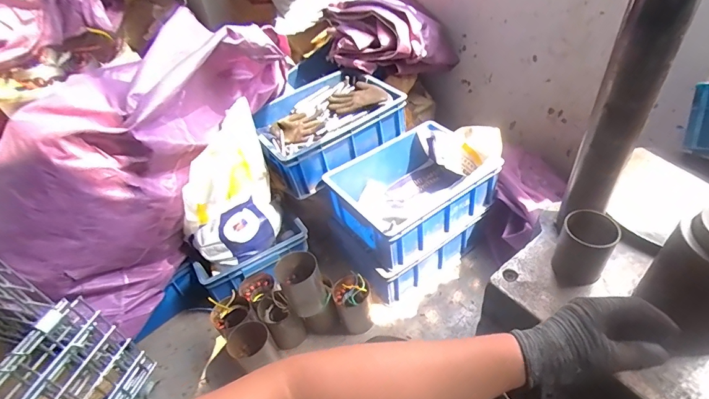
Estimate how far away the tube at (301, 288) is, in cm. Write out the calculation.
Endpoints: (288, 253), (317, 314)
Actual size ≈ 15.9 cm
Size in the image = √((317 - 288)² + (314 - 253)²) = 68 px
Focal length ≈ 390 px
Depth = focal length × actual size / size in the image = 390 × 15.9 / 68 = 91.2 cm
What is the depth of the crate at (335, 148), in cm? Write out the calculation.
Endpoints: (268, 164), (386, 83)
Actual size ≈ 42.0 cm
Size in the image = √((386 - 268)² + (164 - 83)²) = 143 px
Depth = focal length × actual size / size in the image = 390 × 42.0 / 143 = 114.5 cm
